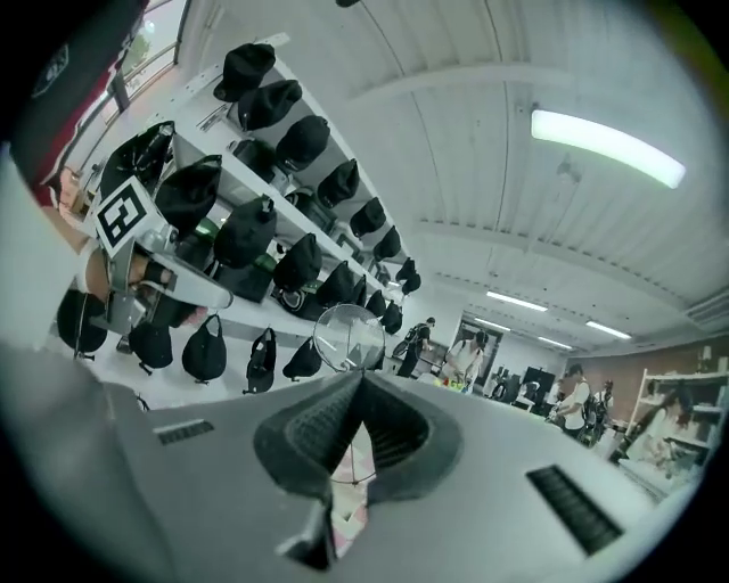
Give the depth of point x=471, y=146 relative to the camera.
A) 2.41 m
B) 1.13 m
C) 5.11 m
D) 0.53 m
B) 1.13 m
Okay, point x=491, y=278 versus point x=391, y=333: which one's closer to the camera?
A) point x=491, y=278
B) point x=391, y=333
B) point x=391, y=333
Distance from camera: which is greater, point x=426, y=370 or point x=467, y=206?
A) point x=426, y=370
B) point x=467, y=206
A) point x=426, y=370
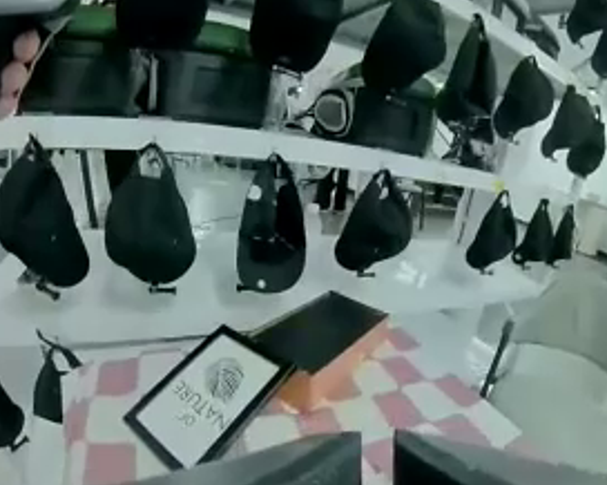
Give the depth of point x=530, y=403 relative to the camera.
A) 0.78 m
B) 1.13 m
A) 0.78 m
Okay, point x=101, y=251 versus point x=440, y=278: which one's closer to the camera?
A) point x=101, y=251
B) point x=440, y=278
A) point x=101, y=251
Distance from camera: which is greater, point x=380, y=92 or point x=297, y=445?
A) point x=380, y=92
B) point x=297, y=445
A) point x=380, y=92
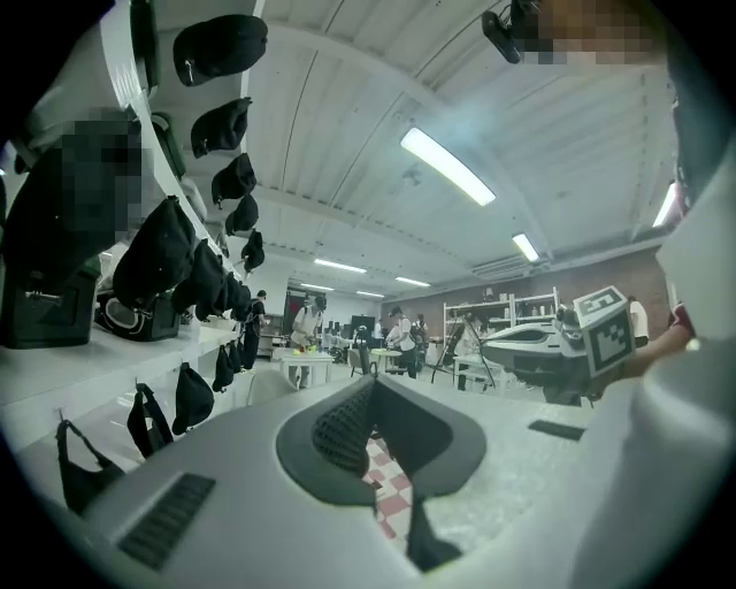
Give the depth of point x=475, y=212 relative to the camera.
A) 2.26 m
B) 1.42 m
A) 2.26 m
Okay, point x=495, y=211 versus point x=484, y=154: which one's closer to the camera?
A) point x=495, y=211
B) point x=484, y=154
B) point x=484, y=154
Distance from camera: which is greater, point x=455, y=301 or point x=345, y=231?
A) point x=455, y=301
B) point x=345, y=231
A) point x=455, y=301
